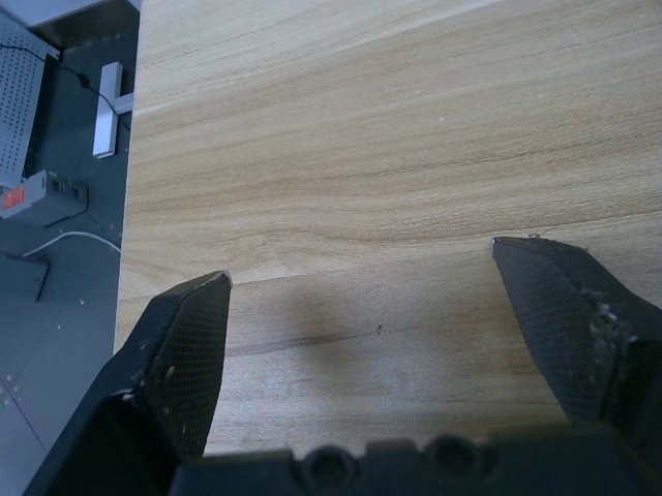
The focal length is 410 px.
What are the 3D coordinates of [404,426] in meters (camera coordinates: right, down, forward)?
(0.020, 0.048, 0.109)

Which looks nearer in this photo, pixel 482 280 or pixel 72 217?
pixel 482 280

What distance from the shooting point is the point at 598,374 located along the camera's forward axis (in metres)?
0.065

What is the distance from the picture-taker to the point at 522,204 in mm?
115

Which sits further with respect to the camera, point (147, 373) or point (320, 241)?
point (320, 241)

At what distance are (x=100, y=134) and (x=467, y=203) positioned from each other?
4.159 feet

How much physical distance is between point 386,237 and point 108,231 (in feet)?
3.795

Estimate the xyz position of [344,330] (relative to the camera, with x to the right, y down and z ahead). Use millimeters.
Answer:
(5, 25, 123)

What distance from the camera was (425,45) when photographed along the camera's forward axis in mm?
144

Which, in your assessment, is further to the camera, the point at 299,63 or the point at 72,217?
the point at 72,217

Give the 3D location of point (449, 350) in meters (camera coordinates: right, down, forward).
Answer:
(0.033, 0.028, 0.111)

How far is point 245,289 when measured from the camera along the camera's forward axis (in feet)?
0.456

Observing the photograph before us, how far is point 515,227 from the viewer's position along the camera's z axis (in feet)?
0.373

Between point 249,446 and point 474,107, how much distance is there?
12.6 centimetres

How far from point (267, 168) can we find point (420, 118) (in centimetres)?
5.7

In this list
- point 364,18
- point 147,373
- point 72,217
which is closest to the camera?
point 147,373

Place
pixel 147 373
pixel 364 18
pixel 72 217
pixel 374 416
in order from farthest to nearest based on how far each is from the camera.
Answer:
pixel 72 217 → pixel 364 18 → pixel 374 416 → pixel 147 373

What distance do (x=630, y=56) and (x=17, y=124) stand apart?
1430 mm

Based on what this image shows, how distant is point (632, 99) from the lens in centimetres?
11.4

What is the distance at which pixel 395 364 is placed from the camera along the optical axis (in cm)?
11.5

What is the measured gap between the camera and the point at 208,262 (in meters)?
0.148

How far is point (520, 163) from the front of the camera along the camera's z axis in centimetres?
11.9

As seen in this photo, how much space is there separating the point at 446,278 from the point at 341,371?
4.1 cm
